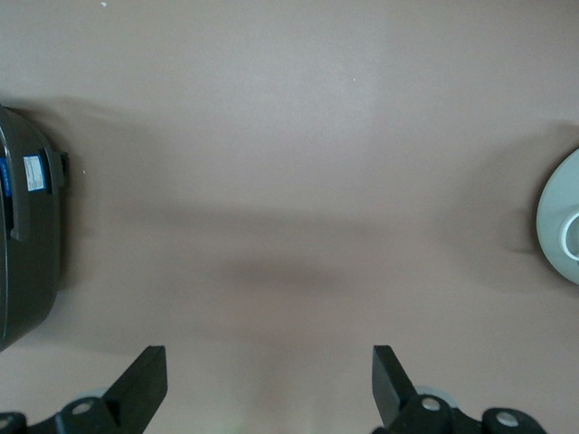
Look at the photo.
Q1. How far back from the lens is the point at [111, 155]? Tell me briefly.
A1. Around 21.2 inches.

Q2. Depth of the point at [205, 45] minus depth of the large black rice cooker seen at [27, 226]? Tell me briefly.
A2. The point at [205, 45] is farther by 3.0 inches.

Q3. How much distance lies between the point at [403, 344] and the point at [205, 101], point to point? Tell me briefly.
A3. The distance is about 20.2 inches.

